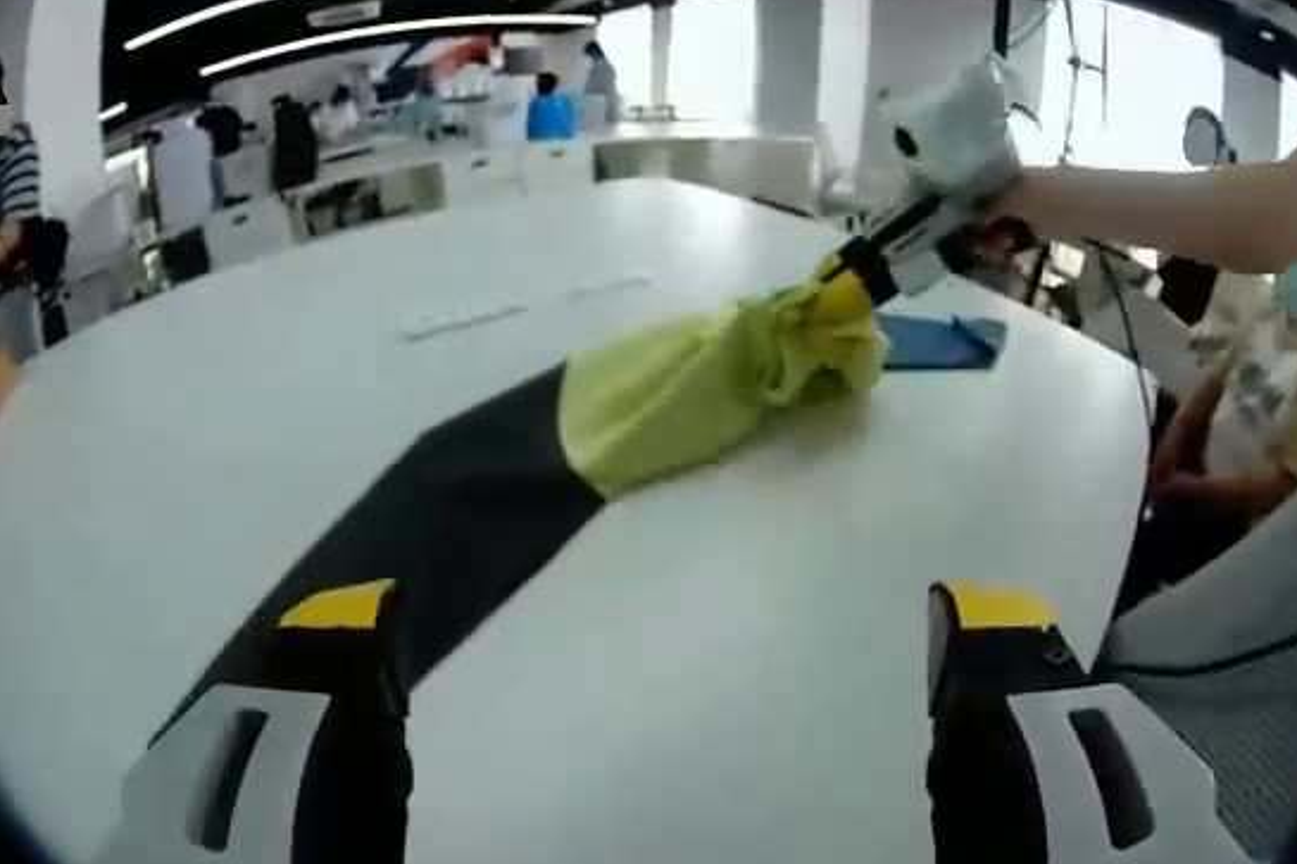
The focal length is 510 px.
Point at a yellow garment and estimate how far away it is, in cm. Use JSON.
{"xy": [672, 393], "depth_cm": 34.2}
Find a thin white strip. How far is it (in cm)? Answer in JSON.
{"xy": [448, 20], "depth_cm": 458.4}
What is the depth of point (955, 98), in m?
0.228
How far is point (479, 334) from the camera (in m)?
0.466
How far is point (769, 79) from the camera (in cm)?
374.8
